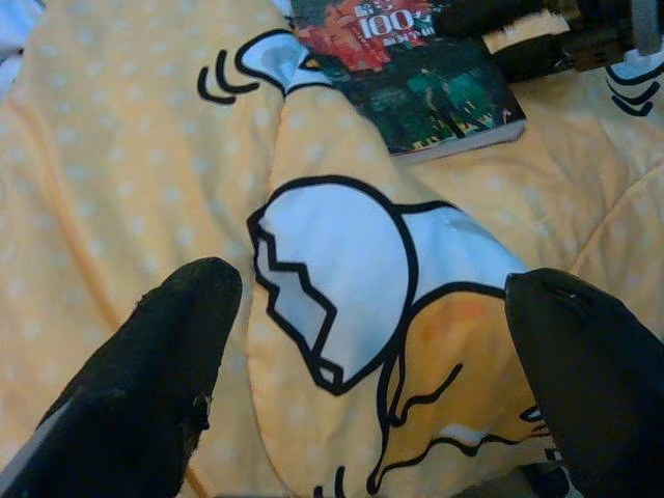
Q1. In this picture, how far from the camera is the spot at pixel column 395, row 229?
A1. 24.1 cm.

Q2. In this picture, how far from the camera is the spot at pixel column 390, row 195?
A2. 24.6 cm.

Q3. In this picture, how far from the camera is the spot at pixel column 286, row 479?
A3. 23.9 cm.

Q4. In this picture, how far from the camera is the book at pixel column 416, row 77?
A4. 31.5 cm.

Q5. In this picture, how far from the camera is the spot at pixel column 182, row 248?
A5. 23.4 cm.

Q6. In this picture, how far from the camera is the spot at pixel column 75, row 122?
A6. 26.3 cm.

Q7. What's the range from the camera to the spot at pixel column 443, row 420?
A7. 25.9 cm.

